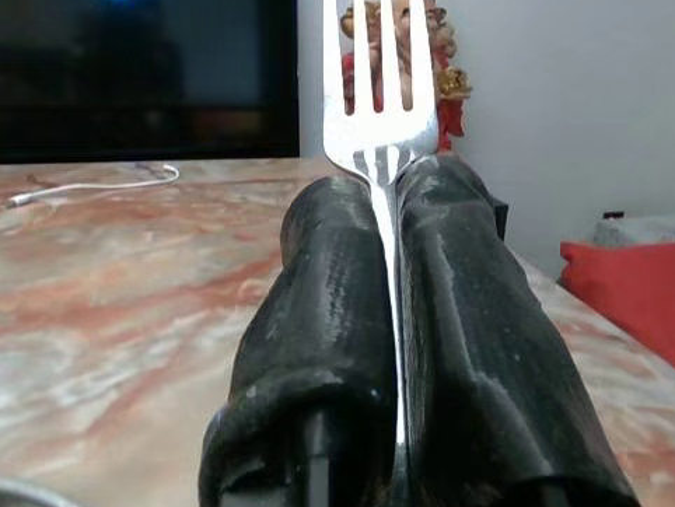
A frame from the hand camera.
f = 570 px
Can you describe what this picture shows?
A black two-fingered gripper holds a metal fork upright above a marbled surface, with a dark screen, a white cable, a colourful figurine and something red in the background.

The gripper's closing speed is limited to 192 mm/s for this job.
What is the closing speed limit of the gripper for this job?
The closing speed limit is 192 mm/s.

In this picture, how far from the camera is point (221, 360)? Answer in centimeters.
35.0

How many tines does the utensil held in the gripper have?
It has four tines.

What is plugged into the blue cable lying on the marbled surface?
The cable on the marbled surface is white, not blue, and nothing can be seen plugged into it.

